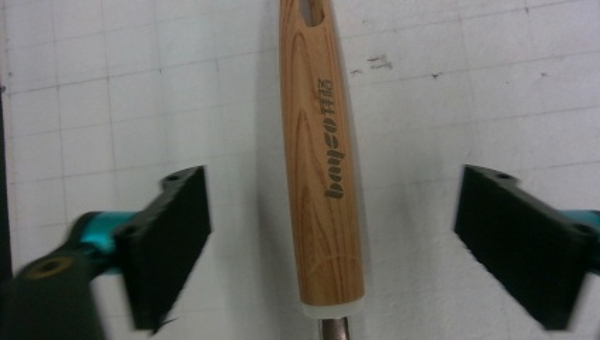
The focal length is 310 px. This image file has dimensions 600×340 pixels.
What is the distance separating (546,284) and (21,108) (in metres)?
0.19

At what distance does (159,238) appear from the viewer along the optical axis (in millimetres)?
68

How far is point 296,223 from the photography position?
0.320ft

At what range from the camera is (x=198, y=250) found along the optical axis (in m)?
0.09

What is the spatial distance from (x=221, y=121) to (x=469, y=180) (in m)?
0.09

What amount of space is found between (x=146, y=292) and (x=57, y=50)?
12.7cm

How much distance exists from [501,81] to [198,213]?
0.12 meters

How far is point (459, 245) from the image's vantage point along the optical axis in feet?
0.36

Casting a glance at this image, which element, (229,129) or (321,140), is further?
(229,129)

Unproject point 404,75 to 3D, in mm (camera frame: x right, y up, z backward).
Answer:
(39, 35, -116)

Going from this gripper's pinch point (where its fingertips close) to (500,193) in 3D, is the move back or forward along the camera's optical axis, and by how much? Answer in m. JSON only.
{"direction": "back", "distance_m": 0.039}

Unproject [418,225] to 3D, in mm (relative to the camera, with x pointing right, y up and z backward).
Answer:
(43, -21, -113)

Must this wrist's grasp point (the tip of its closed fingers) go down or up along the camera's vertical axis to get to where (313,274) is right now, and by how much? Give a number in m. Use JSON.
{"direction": "down", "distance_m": 0.025}

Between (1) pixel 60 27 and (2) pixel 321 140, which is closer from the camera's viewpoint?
(2) pixel 321 140

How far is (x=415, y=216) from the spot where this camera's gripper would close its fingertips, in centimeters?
3.5

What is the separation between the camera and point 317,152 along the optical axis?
9.6 cm

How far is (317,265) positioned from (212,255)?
4.9 cm

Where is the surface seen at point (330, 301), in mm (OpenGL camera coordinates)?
(9, -39, -91)

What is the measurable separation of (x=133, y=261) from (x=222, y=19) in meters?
0.10

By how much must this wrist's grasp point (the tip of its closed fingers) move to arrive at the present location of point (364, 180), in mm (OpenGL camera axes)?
(15, 2, -3)

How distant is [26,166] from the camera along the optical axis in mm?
131

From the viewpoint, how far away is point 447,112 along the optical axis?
114mm

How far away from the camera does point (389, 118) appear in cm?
11.6

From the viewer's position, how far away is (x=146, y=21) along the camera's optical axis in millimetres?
128
